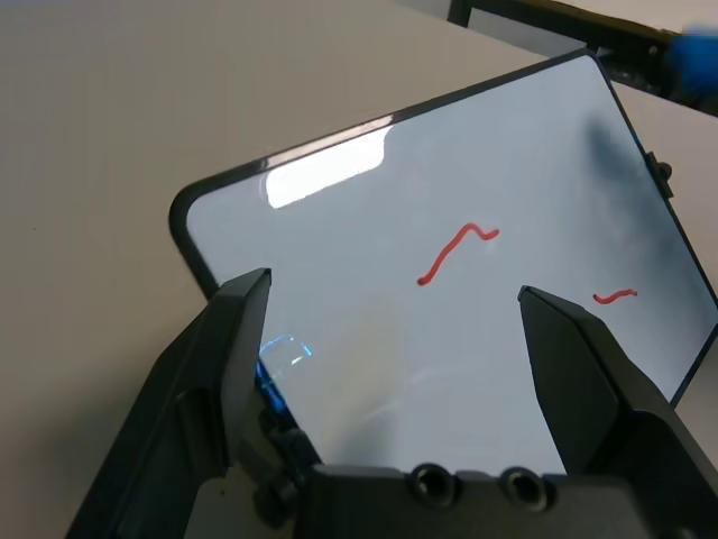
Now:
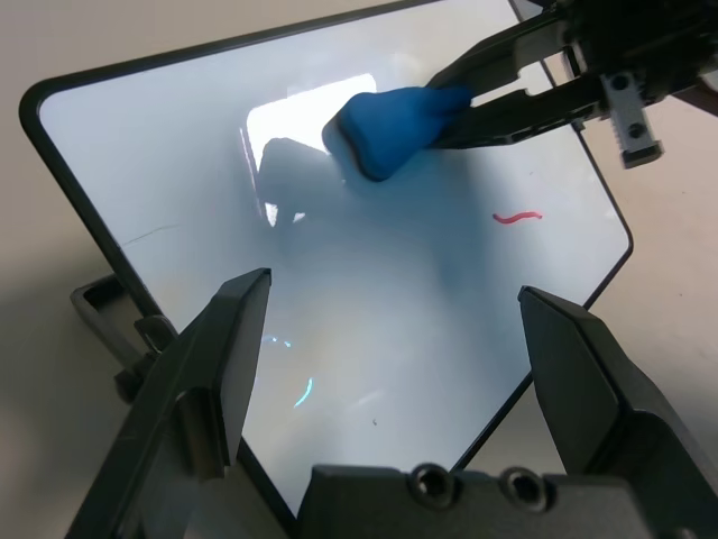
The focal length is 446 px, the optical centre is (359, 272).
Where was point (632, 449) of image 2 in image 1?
on the gripper
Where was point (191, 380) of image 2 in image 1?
on the gripper
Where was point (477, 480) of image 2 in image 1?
on the gripper
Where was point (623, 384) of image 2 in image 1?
on the gripper
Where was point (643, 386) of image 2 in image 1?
on the gripper
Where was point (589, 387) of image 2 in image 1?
on the gripper
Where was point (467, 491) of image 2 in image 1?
on the gripper
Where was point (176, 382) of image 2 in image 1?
on the gripper
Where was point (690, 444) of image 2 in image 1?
on the gripper
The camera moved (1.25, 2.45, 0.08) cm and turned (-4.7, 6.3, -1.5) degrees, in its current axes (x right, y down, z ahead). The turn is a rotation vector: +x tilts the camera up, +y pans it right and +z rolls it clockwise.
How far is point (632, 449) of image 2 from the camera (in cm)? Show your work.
In image 1: it moves with the camera, so can't triangulate
Estimated depth: about 8.0 cm
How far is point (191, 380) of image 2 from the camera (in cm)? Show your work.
In image 1: it moves with the camera, so can't triangulate
Estimated depth: about 7.8 cm
